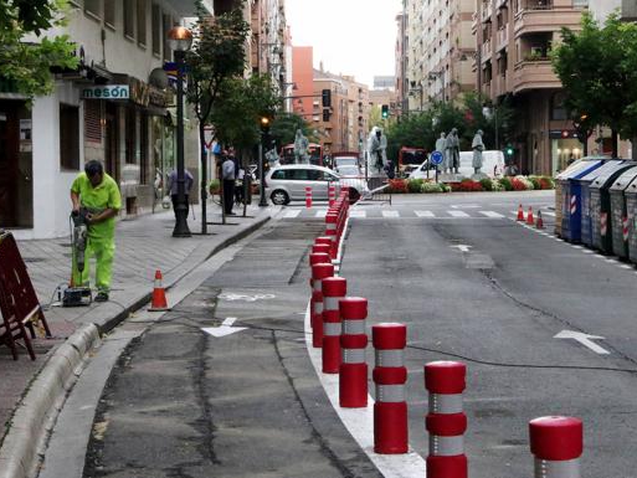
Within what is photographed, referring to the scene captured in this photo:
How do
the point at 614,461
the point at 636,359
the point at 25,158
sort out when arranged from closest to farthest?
the point at 614,461 < the point at 636,359 < the point at 25,158

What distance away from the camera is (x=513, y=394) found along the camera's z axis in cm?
957

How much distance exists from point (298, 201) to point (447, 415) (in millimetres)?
48995

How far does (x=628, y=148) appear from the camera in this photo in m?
70.7

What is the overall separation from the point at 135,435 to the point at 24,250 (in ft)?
53.6

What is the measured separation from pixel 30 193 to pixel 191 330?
14511mm

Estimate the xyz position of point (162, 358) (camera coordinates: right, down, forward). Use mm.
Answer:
(-1348, 1027, 11698)

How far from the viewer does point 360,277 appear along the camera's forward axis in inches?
781

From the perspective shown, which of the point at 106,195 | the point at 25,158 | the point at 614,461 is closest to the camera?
the point at 614,461

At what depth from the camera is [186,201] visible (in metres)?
28.8

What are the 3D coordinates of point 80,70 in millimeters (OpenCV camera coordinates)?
(-4813, -3409, 27402)

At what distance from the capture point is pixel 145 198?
39636mm

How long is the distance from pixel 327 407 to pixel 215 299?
26.2 ft

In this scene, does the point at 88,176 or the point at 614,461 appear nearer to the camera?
the point at 614,461

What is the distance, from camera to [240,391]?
9834mm

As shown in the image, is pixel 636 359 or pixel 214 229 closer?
pixel 636 359

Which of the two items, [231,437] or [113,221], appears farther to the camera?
[113,221]

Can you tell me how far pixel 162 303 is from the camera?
618 inches

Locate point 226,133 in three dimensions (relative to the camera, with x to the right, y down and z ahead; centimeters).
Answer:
(-253, -290, 3733)

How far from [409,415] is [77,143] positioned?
73.0 feet

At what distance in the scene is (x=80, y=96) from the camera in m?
30.1

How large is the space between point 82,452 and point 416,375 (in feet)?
11.5

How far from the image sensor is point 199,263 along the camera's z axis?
72.9 ft
